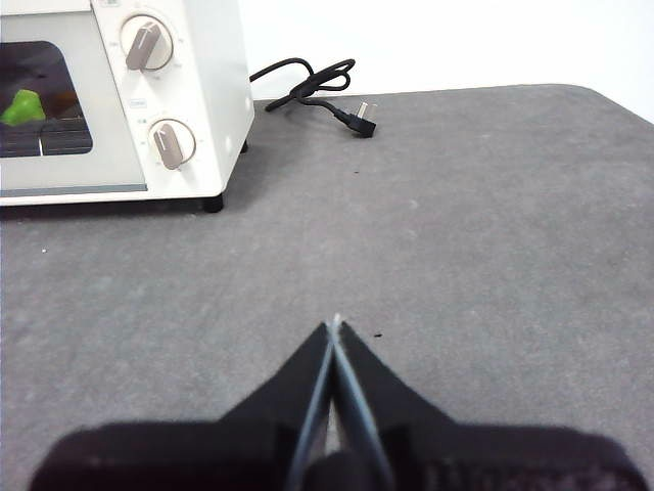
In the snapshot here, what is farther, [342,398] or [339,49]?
[339,49]

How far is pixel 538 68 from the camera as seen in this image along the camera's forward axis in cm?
71.2

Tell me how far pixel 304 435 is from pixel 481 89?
745 millimetres

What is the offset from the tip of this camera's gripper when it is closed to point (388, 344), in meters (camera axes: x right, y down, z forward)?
(0.033, 0.037, 0.153)

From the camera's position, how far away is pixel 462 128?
59.1cm

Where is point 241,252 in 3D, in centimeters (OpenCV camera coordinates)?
(-7.7, 0.7, 37.8)

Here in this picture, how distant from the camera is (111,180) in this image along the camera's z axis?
0.394 meters

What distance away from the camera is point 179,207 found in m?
0.443

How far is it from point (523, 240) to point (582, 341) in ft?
0.362

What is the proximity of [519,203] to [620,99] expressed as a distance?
1.543 feet

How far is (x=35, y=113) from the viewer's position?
365 millimetres

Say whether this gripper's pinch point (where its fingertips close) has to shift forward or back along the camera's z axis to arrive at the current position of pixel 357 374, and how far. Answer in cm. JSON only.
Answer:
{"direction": "back", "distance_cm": 3.8}

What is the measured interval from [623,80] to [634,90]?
1.06 inches

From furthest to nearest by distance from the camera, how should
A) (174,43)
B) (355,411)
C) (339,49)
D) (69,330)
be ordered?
1. (339,49)
2. (174,43)
3. (69,330)
4. (355,411)

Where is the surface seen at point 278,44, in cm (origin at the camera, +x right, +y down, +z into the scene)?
(-8.4, -29.4, 68.1)

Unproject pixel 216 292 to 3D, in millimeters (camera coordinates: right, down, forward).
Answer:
(-87, 35, 335)

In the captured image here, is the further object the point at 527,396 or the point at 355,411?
the point at 527,396

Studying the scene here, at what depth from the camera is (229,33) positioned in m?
0.453

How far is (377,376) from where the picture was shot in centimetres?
9.5

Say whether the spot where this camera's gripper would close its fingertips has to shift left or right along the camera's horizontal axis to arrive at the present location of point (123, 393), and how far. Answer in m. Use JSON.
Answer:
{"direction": "left", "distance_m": 0.120}

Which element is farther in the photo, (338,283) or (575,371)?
(338,283)

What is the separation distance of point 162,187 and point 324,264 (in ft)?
0.515

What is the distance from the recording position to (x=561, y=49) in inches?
27.39

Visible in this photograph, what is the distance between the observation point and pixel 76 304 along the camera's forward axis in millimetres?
329

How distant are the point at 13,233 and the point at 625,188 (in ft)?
1.851

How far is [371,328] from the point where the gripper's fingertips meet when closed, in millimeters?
169

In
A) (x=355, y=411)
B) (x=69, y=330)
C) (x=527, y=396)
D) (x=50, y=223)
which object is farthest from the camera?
(x=50, y=223)
